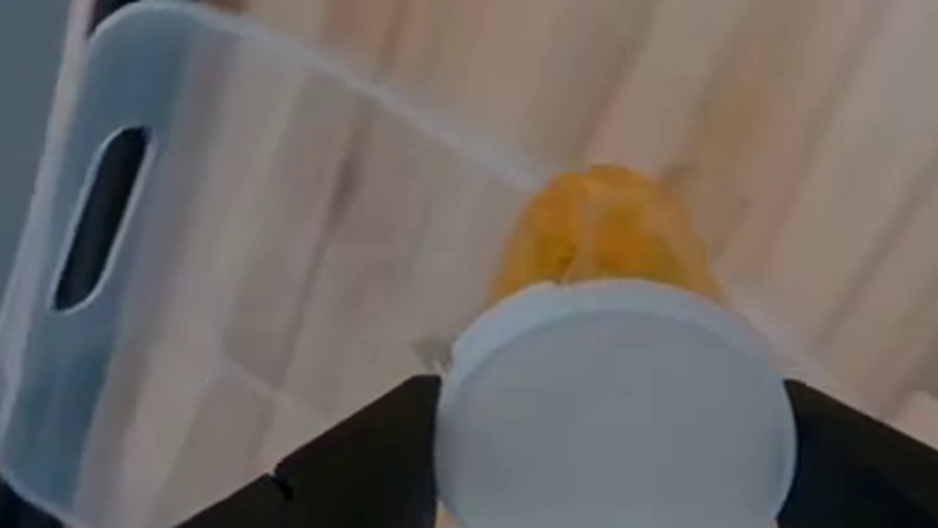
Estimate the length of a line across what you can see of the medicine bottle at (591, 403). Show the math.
Actual size: about 4.1 cm
Endpoints: (442, 493), (739, 316)
Apparent size = sqrt((739 - 442)^2 + (493 - 316)^2) = 346 px
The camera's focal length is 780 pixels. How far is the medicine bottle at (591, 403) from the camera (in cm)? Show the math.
Depth = focal length * actual size / apparent size = 780 * 4.1 / 346 = 9.2 cm
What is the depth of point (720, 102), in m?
0.220
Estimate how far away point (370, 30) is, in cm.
23.2
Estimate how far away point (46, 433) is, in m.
0.210
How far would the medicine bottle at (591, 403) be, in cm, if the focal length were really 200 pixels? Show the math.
Depth = focal length * actual size / apparent size = 200 * 4.1 / 346 = 2.4 cm
